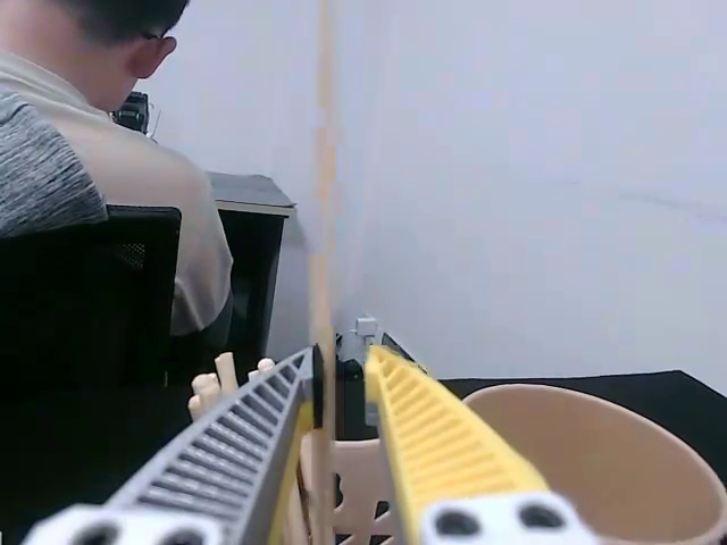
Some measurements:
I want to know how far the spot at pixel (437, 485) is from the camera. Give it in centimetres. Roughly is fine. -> That's 8 centimetres.
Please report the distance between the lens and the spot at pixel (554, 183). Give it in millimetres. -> Approximately 929 millimetres.
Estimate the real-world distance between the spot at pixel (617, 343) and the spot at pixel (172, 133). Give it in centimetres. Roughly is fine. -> They're about 139 centimetres apart.
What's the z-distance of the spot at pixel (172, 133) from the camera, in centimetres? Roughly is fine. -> Approximately 163 centimetres.
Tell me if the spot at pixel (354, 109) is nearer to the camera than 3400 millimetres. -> yes
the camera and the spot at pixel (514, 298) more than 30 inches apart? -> yes
